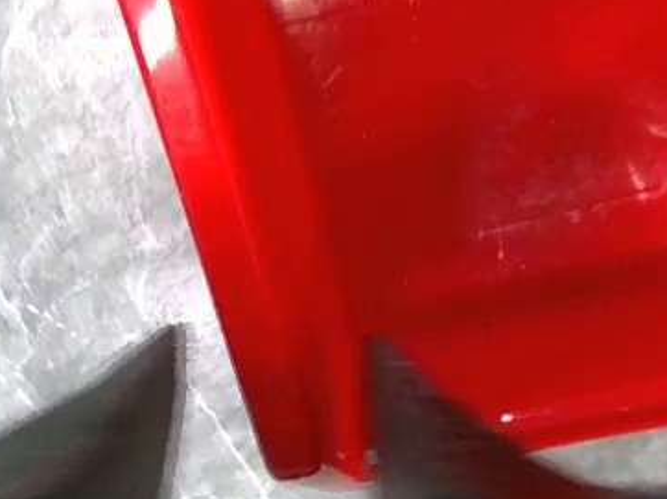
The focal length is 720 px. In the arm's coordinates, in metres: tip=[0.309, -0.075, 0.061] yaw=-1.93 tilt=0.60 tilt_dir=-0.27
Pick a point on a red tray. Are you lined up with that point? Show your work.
Red tray: pixel (522, 91)
Going straight down, the gripper lands at: (293, 273)
Gap right in the picture ≈ 0.057 m
Gap up in the picture ≈ 0.050 m
Picture right, in the arm's axes = (cos(yaw), sin(yaw)) = (cos(-1.93), sin(-1.93)) = (-0.352, -0.936)
Picture up, in the arm's axes = (-sin(yaw), cos(yaw)) = (0.936, -0.352)
Move = gap right × picture right + gap up × picture up = 0.057 × (-0.352, -0.936) + 0.050 × (0.936, -0.352) = (0.027, -0.071) m
Target = tip + move = (0.309, -0.075) + (0.027, -0.071) = (0.336, -0.146) m
Distance to move = √(0.027² + (-0.071)²) = 0.076 m
Lined up (within 0.02 m)? 0.076 ≥ 0.02, so no
